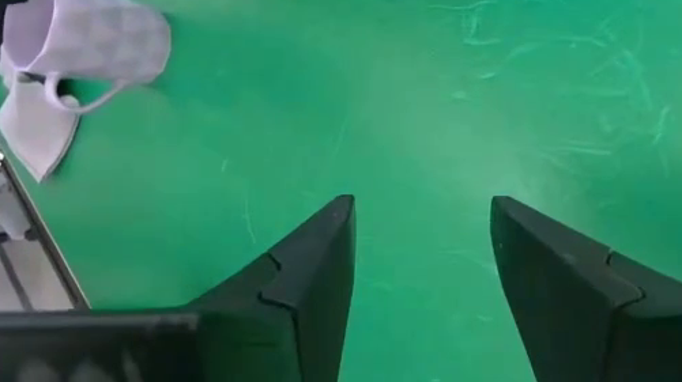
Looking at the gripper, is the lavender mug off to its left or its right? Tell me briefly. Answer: Easy: left.
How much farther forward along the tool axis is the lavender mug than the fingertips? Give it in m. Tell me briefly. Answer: 0.25 m along the approach axis.
